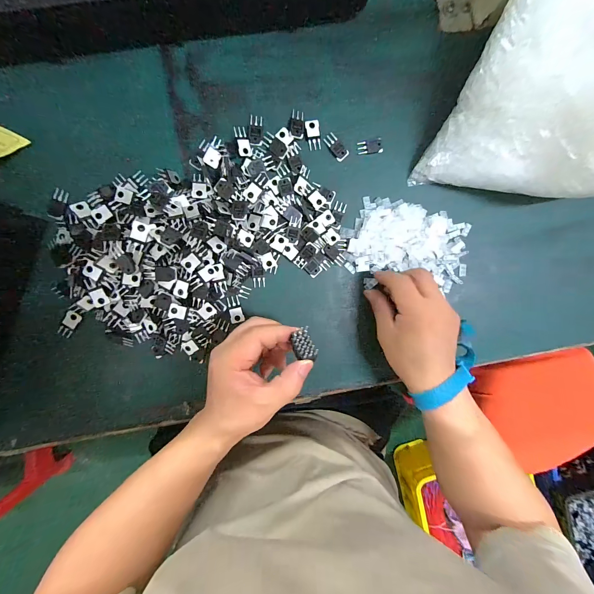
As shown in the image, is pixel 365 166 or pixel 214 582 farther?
pixel 365 166

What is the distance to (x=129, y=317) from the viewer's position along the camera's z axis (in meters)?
0.30

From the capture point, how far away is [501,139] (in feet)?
0.91

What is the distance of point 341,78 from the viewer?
0.32 meters

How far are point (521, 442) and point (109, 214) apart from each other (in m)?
1.25

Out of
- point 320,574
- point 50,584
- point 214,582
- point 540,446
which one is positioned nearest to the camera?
point 214,582

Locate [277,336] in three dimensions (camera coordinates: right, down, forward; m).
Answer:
(-0.018, 0.037, 0.265)

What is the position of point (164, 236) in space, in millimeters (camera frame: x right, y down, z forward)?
(-129, -59, 274)

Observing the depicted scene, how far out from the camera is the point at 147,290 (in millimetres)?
289

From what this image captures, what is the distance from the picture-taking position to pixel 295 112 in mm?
315

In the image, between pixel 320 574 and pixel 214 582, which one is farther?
pixel 320 574

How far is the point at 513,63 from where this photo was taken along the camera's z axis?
0.26 metres

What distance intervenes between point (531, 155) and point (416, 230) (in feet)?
0.39

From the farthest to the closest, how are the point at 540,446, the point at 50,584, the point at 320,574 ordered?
the point at 540,446, the point at 50,584, the point at 320,574

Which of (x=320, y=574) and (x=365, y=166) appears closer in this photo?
(x=320, y=574)

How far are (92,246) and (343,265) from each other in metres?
0.27

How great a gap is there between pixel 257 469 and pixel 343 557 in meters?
0.13

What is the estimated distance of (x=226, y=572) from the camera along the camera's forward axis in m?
0.21

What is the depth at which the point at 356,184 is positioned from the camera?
0.34 metres

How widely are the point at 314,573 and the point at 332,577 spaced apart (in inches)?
0.54

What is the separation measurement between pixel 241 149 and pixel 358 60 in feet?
0.55

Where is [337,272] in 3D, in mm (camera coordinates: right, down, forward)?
(49, -30, 340)

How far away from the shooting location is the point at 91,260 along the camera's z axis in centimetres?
27.6
